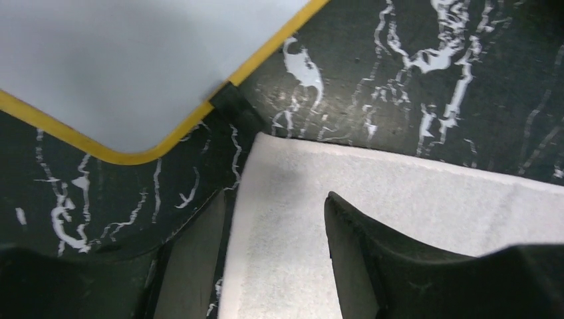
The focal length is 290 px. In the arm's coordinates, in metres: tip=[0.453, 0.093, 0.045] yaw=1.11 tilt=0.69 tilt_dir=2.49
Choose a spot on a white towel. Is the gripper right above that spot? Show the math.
White towel: at (471, 211)
Going straight down, the gripper lands at: (267, 183)
Offset right in the image ~ 0.144 m
Offset up in the image ~ -0.027 m
Image right, in the arm's axes = (cos(yaw), sin(yaw)) = (cos(1.11), sin(1.11)) = (0.445, 0.896)
Image up, in the arm's axes = (-sin(yaw), cos(yaw)) = (-0.896, 0.445)
Move = offset right * image right + offset up * image up = 0.144 * (0.445, 0.896) + (-0.027) * (-0.896, 0.445) = (0.088, 0.117) m
New position = tip + move = (0.453, 0.093) + (0.088, 0.117) = (0.541, 0.210) m
Length of the move = sqrt(0.088**2 + 0.117**2) = 0.146 m
Lined up (within 0.02 m)? 0.146 >= 0.02, so no
